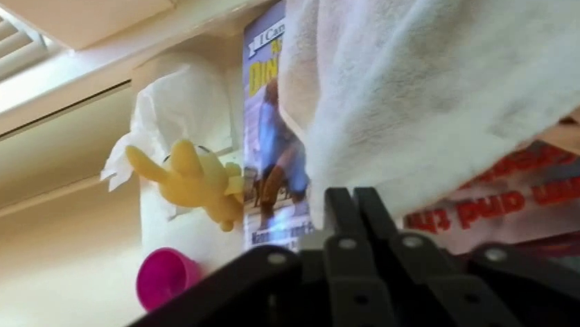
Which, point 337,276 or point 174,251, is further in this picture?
point 174,251

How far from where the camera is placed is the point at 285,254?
0.122 metres

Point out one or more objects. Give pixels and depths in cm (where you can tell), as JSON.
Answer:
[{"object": "towel", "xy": [440, 81]}, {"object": "purple-blue book", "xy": [270, 157], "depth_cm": 40.4}, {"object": "red-lettered book", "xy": [509, 225], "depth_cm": 31.8}]

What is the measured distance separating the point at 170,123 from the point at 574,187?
339 mm

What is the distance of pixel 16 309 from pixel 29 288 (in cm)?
4.1

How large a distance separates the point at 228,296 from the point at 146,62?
0.459 m

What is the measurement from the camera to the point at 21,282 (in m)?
0.858

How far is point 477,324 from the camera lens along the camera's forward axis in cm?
9.3

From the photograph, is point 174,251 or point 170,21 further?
point 170,21

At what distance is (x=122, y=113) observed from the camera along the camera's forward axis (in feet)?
2.692

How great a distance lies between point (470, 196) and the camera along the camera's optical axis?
1.086 ft

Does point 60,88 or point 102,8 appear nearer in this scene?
point 102,8

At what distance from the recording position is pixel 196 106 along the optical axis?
495 millimetres

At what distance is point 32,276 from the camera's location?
2.792ft

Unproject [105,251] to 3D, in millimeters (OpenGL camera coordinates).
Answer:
(-293, -140, -797)

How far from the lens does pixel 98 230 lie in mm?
816

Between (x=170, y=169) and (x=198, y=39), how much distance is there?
0.196 meters

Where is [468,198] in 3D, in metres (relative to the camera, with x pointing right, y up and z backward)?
(0.113, -0.022, -0.331)
